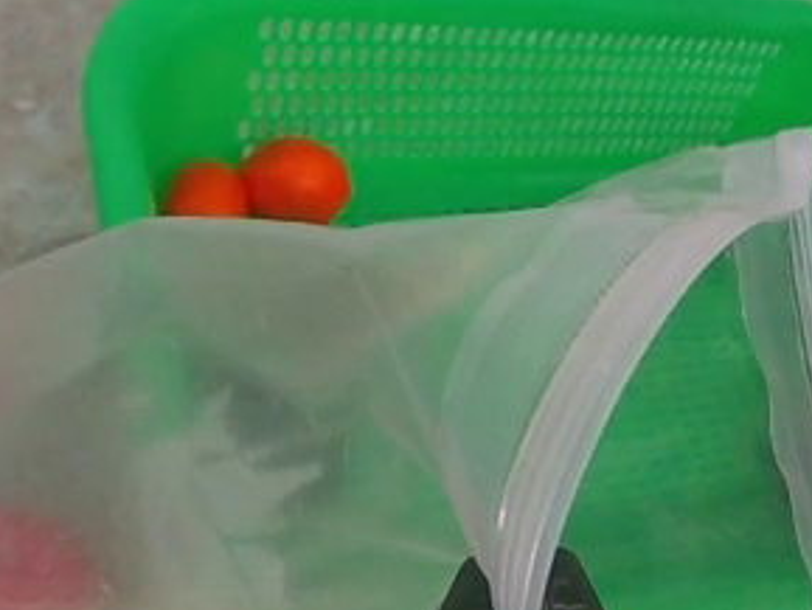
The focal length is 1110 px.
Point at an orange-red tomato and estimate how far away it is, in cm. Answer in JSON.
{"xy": [299, 181], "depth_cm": 41.0}
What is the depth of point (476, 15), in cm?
42.4
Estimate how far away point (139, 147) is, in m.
0.336
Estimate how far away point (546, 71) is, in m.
0.462
